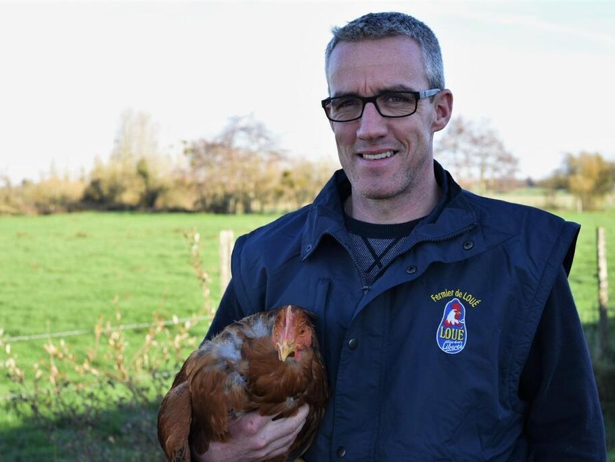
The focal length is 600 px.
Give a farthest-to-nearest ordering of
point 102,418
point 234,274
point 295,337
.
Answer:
point 102,418 > point 234,274 > point 295,337

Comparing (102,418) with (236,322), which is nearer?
(236,322)

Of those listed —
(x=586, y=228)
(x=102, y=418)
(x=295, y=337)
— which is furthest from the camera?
(x=586, y=228)

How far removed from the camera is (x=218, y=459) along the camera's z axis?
2.41 m

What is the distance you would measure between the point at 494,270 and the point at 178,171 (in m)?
27.8

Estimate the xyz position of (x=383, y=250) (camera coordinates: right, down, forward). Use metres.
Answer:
(0.33, 0.09, 2.59)

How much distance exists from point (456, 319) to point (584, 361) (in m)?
0.55

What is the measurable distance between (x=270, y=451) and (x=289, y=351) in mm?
419

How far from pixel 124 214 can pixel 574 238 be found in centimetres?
2942

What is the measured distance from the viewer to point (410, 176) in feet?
8.53

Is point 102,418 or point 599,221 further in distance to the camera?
point 599,221

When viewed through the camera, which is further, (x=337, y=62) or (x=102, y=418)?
(x=102, y=418)

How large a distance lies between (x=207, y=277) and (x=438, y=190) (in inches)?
130

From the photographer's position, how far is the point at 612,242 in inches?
944

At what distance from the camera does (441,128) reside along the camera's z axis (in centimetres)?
279

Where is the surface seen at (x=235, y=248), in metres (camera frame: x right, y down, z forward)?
(-0.35, 0.08, 2.91)

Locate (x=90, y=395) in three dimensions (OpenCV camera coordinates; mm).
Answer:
(-2060, 1556, 5656)

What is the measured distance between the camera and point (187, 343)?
21.0 feet

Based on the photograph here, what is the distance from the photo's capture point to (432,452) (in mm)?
2200

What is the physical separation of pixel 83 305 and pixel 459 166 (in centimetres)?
1154

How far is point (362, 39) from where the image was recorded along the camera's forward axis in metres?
2.57

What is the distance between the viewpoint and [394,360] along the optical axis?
234 centimetres

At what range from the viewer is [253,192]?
26306 mm
